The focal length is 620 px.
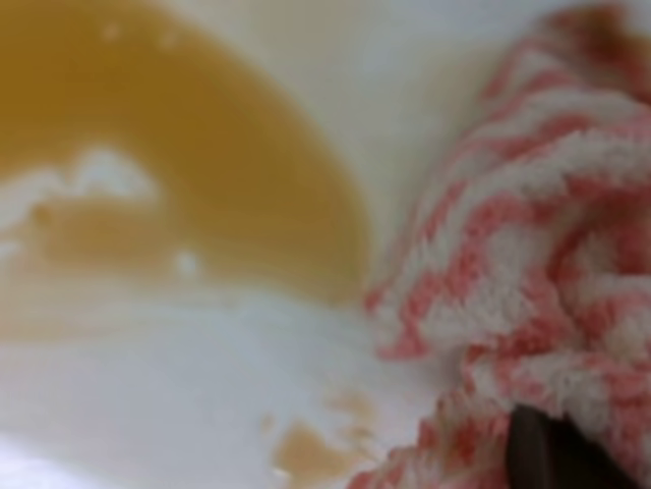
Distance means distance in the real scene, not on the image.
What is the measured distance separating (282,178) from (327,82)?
0.028 metres

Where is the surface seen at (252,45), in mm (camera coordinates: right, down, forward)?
(-17, -58, 167)

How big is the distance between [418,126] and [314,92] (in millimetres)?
29

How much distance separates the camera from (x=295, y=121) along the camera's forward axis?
163 millimetres

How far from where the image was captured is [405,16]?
166 mm

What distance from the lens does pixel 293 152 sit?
0.540 ft

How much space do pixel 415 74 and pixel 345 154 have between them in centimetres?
2.7

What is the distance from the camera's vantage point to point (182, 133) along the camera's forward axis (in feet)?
0.538

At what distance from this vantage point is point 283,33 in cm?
16.8

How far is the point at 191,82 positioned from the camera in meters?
0.162

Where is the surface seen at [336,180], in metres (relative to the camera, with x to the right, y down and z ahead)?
(0.006, -0.022, 0.165)

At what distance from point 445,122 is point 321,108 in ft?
0.106

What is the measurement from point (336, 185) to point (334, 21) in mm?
44

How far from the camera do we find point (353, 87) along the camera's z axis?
16.5cm

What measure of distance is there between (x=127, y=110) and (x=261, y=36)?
4.1 cm

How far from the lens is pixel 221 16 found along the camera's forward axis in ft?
0.552

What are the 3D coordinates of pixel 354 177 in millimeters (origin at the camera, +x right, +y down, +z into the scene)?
(11, -23, 165)

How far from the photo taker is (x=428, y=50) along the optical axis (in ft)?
0.544
